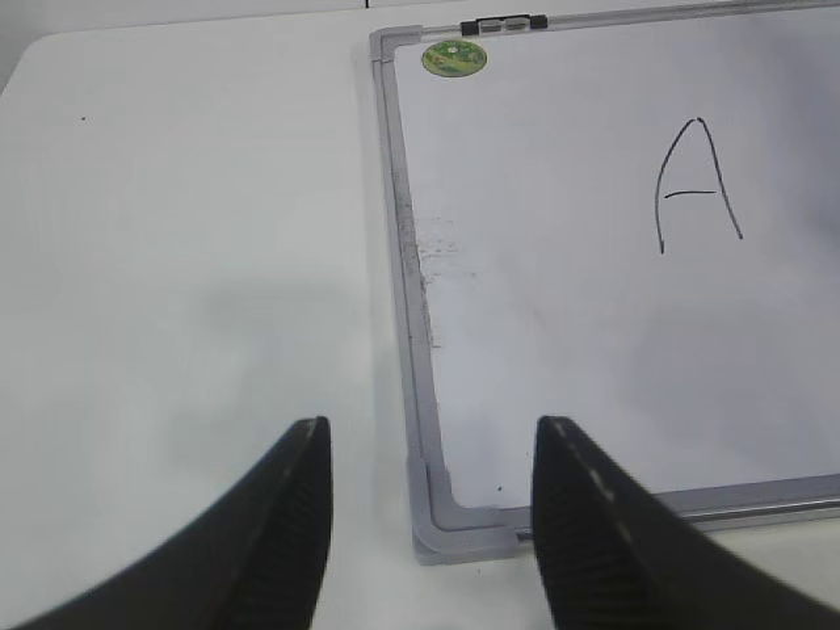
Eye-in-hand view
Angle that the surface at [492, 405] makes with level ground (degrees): 1
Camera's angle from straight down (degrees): 37
